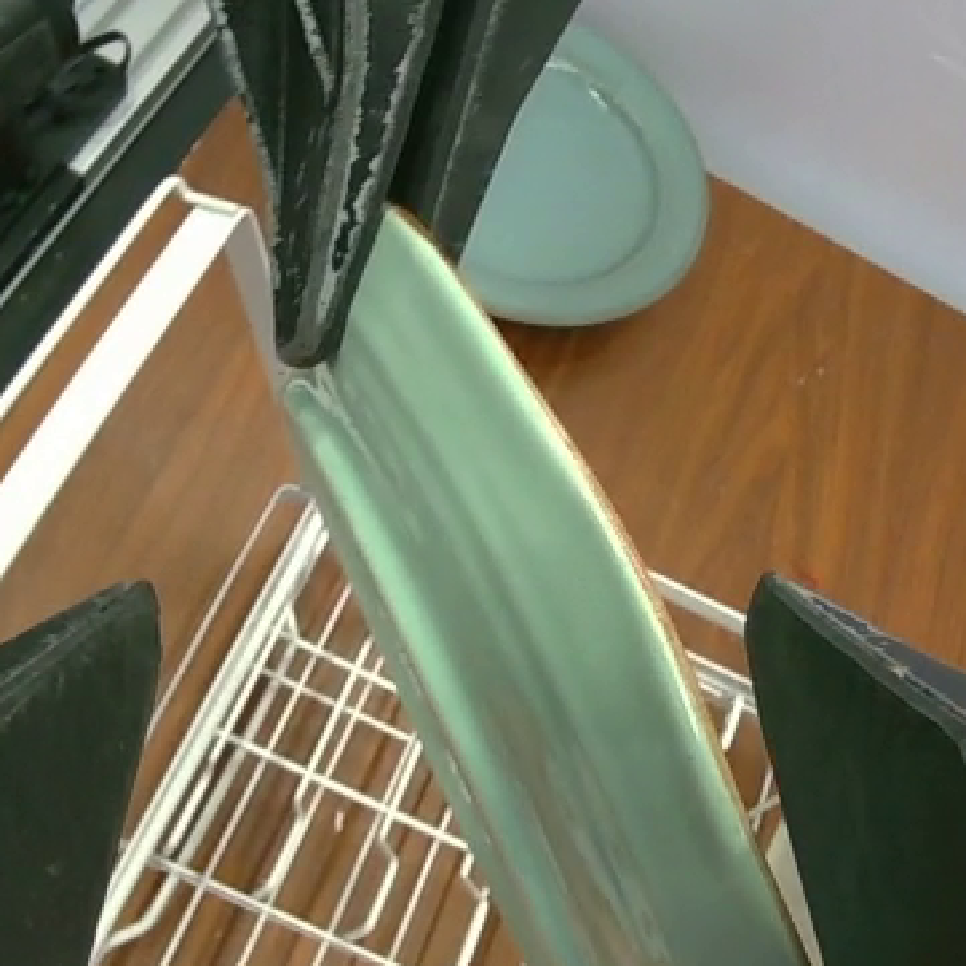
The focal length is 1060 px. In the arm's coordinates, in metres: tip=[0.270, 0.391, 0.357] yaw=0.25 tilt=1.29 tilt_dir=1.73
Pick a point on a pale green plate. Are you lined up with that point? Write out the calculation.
Pale green plate: pixel (520, 622)
Going straight down, the gripper lands at: (450, 603)
Gap right in the image ≈ -0.001 m
Gap up in the image ≈ -0.010 m
Image right, in the arm's axes = (cos(yaw), sin(yaw)) = (cos(0.25), sin(0.25)) = (0.969, 0.247)
Image up, in the arm's axes = (-sin(yaw), cos(yaw)) = (-0.247, 0.969)
Move = gap right × image right + gap up × image up = -0.001 × (0.969, 0.247) + (-0.010) × (-0.247, 0.969) = (0.002, -0.010) m
Target = tip + move = (0.270, 0.391) + (0.002, -0.010) = (0.272, 0.381) m
Distance to move = √(0.002² + (-0.010)²) = 0.010 m
Lined up (within 0.02 m)? 0.010 < 0.02, so yes
